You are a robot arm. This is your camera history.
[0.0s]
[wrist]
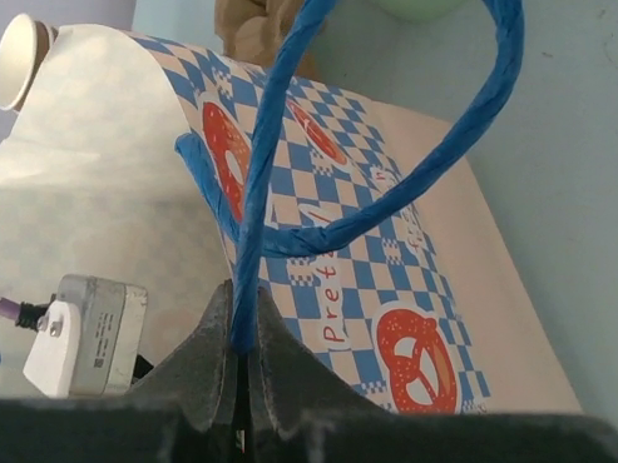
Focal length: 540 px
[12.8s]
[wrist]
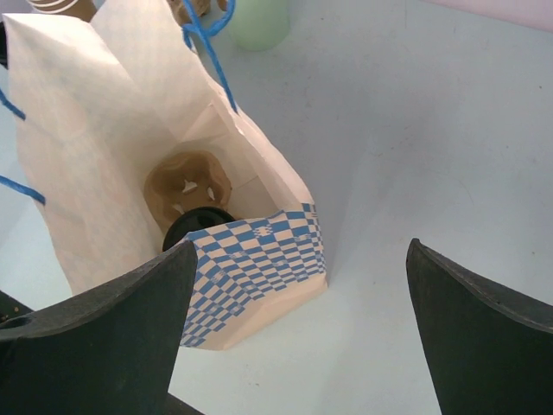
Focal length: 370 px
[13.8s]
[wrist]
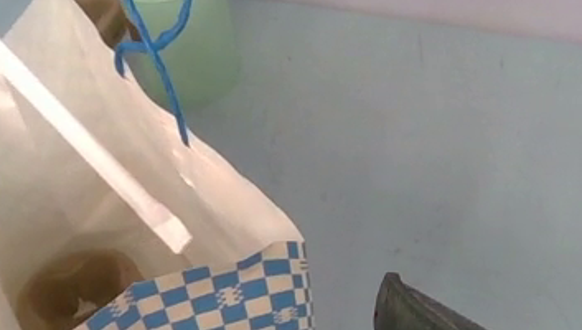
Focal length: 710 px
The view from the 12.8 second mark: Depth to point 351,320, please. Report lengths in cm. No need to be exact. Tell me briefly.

I'd estimate 45 centimeters.

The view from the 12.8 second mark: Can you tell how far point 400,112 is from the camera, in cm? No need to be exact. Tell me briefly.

It's roughly 54 centimeters from the lens.

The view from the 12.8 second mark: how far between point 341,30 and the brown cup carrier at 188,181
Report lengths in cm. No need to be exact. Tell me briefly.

Best guess: 36 centimeters.

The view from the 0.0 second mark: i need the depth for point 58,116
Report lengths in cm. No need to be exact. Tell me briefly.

It's 24 centimeters away.

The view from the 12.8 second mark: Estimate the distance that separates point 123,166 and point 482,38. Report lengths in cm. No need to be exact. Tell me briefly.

approx 57 centimeters

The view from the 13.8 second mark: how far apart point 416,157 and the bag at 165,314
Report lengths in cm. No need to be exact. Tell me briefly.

Roughly 43 centimeters.

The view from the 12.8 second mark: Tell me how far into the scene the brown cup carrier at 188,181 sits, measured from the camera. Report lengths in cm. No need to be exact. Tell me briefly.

Roughly 54 centimeters from the viewpoint.

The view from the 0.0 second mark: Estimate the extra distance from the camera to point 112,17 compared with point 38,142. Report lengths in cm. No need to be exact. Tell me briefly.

About 52 centimeters.

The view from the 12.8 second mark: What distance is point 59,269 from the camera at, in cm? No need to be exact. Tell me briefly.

Roughly 54 centimeters from the viewpoint.

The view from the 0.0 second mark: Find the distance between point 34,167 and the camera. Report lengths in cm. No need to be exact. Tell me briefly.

26 centimeters, roughly.

